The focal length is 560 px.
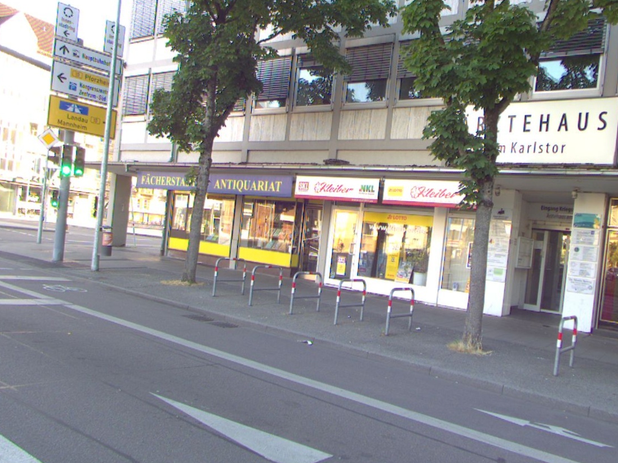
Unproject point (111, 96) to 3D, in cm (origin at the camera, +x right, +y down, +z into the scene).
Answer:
(-507, -335, 1465)

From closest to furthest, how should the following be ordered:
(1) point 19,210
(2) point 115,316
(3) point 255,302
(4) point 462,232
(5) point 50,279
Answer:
(2) point 115,316 < (3) point 255,302 < (5) point 50,279 < (4) point 462,232 < (1) point 19,210

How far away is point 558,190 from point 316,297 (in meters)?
5.97

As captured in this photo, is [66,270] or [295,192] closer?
[66,270]

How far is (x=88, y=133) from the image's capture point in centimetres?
1628

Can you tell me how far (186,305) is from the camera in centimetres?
1054

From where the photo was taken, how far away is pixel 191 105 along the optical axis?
15.4 metres

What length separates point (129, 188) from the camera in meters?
23.2

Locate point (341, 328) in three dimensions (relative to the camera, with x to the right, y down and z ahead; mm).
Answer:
(569, 1636, 9604)

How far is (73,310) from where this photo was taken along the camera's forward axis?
890 centimetres

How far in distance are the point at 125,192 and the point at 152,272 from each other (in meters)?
8.55

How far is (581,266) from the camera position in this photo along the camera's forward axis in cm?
1185

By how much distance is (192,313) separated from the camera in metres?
10.3

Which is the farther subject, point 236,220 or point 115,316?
point 236,220

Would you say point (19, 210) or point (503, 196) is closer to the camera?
point (503, 196)

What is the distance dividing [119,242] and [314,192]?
457 inches

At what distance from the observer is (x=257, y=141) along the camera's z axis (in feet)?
59.5

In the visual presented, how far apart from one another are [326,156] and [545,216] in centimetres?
631

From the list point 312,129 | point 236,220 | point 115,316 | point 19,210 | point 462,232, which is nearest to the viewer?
point 115,316

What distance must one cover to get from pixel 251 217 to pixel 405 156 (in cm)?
616

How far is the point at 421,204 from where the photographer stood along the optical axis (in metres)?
12.6

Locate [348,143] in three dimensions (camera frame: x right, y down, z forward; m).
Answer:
(1.15, -2.43, 15.90)

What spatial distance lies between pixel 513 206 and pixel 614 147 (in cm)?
302
